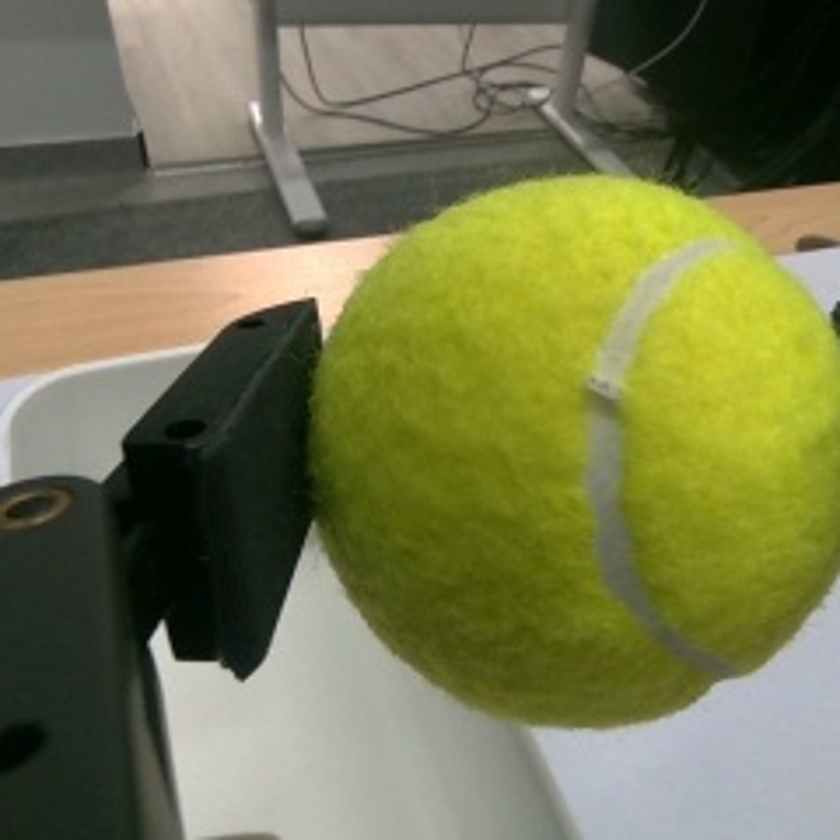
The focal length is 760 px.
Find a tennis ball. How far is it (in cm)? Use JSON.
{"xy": [582, 439], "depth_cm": 7.6}
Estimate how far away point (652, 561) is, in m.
0.08
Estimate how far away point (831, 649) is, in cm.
29.6
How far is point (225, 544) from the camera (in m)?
0.08
